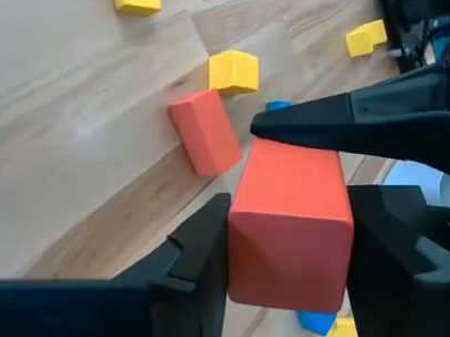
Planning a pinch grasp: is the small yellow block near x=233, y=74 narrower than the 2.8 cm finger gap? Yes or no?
no

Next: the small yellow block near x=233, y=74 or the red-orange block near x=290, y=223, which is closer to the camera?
the red-orange block

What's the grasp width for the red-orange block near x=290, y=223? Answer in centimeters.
roughly 2.9 cm

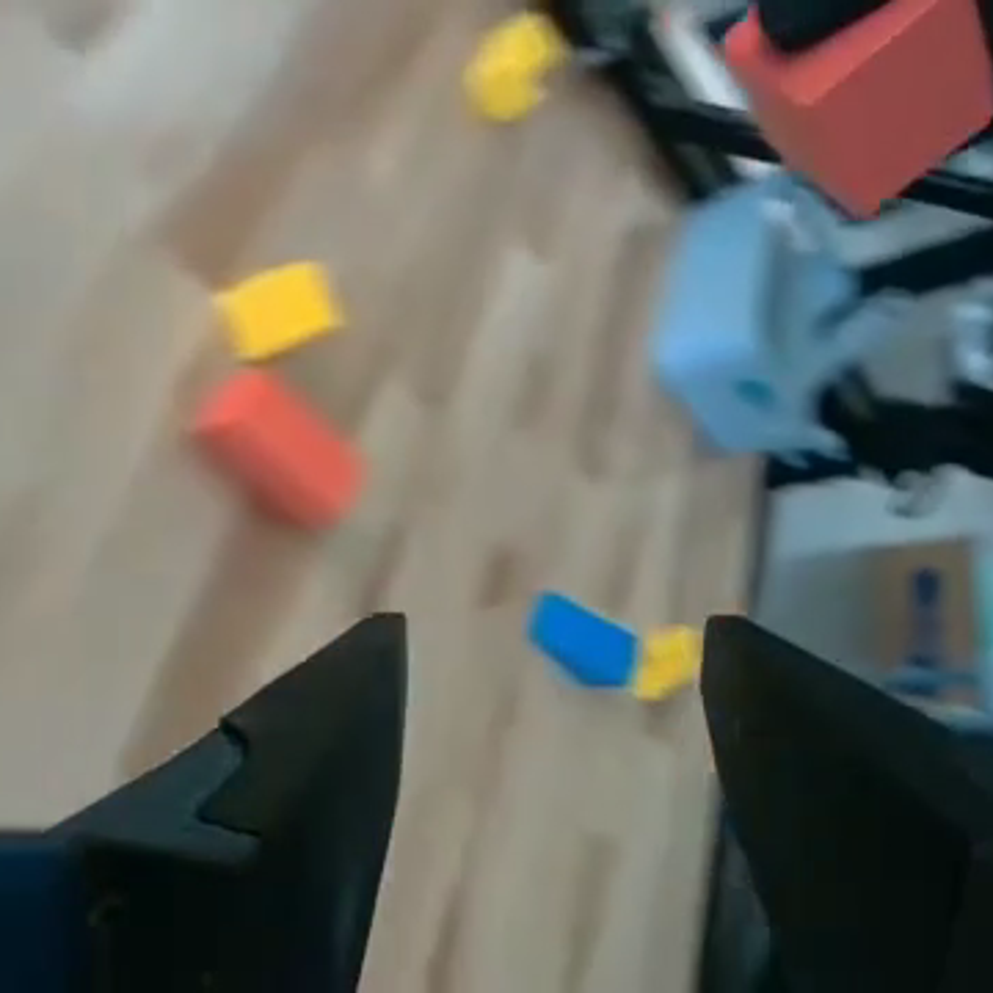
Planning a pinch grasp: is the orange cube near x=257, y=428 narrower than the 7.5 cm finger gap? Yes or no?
yes

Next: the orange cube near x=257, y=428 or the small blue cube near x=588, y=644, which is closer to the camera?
the orange cube

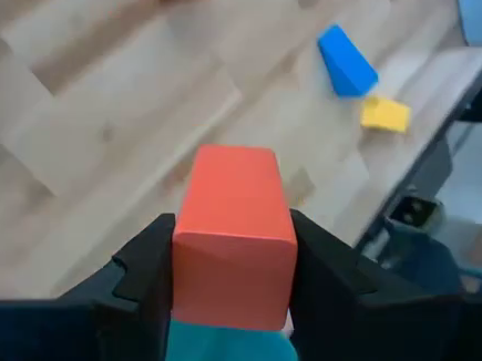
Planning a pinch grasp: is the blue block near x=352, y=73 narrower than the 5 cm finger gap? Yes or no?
yes

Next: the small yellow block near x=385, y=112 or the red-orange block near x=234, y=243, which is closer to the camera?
the red-orange block

